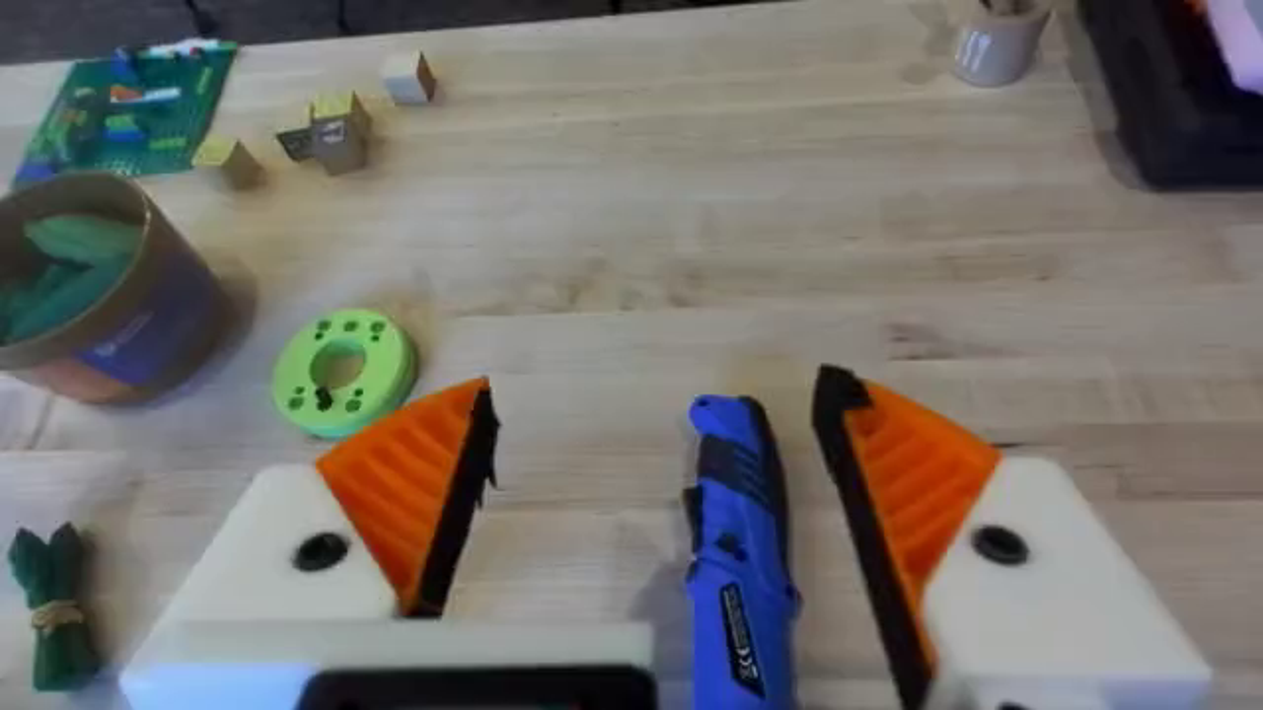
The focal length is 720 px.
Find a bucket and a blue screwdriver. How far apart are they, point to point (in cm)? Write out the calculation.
Bucket: at (119, 318), depth ≈ 42.4 cm
Blue screwdriver: at (735, 533), depth ≈ 37.3 cm
Gap in the image plane ≈ 37.3 cm
Depth gap = 42.4 - 37.3 = 5.1 cm
Straight-line distance = √(gap in the image plane² + depth gap²) = √(37.3² + 5.1²) = 37.6 cm
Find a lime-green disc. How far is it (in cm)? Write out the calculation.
Location: (340, 369)
Opposite edges: (279, 407), (408, 334)
Size in pixels = √((408 - 279)² + (407 - 334)²) = 148 px
Real size ≈ 9.2 cm
Depth = focal length × real size / size in pixels = 720 × 9.2 / 148 = 44.8 cm
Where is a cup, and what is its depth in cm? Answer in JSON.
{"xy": [991, 42], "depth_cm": 53.0}
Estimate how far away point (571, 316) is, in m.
0.494
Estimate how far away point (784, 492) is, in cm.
40.2
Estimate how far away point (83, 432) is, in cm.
48.8
